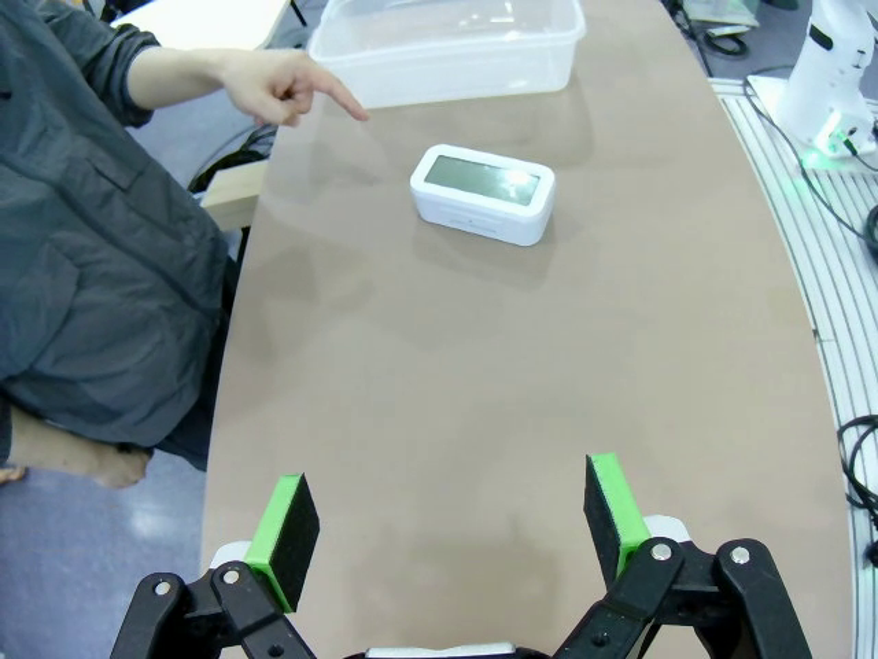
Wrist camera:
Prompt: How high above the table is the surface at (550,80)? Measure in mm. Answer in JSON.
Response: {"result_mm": 26}

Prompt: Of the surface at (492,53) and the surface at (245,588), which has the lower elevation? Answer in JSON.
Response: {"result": "surface at (492,53)"}

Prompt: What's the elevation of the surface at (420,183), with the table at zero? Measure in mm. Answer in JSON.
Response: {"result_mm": 47}

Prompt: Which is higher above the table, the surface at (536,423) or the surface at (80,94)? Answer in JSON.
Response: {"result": "surface at (80,94)"}

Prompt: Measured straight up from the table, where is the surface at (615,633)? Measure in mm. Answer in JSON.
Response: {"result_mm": 320}

